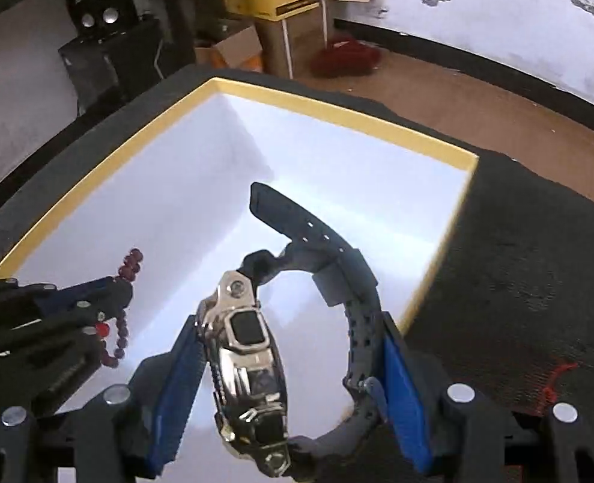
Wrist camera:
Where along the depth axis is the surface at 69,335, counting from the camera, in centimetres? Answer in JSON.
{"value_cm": 13.9}
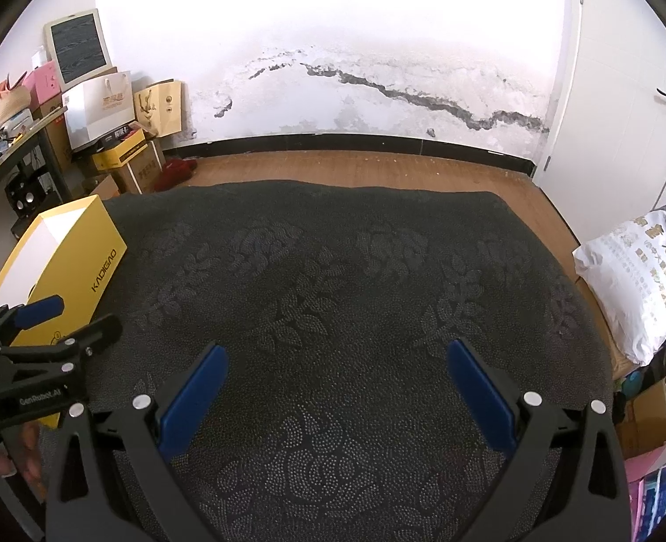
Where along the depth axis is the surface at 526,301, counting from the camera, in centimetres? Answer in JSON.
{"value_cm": 26.9}
